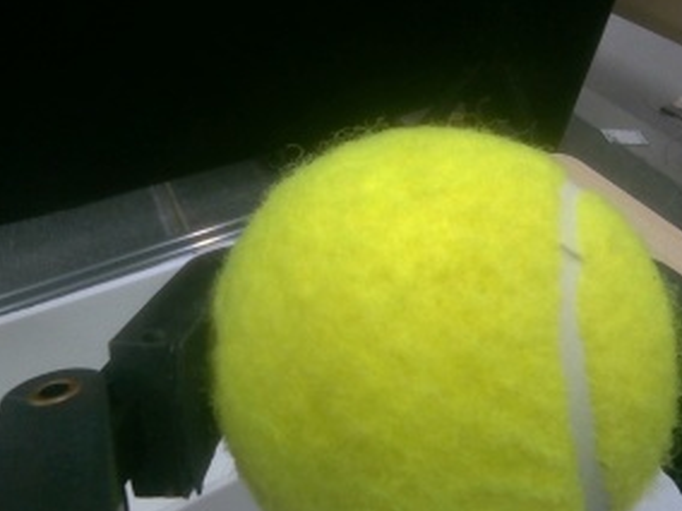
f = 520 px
**Question:** Could you check if the spot at pixel (414, 68) is closer to the camera than 64 cm?
a: No
b: Yes
**Answer:** a: No

**Question:** How far is the spot at pixel (414, 68) away from the ball at (443, 339)?
a: 242.8 cm
b: 134.9 cm
**Answer:** b: 134.9 cm

**Question:** Depth estimate for the ball at (443, 339), please.
a: 5.1 cm
b: 1.0 cm
c: 2.9 cm
d: 1.7 cm
**Answer:** a: 5.1 cm

**Question:** I need to know which of the spot at pixel (531, 41) and the spot at pixel (210, 17) is farther from the camera.
a: the spot at pixel (531, 41)
b: the spot at pixel (210, 17)
**Answer:** a: the spot at pixel (531, 41)

**Question:** Does the spot at pixel (301, 130) appear closer to the camera than the spot at pixel (603, 440) in this picture?
a: Yes
b: No
**Answer:** b: No

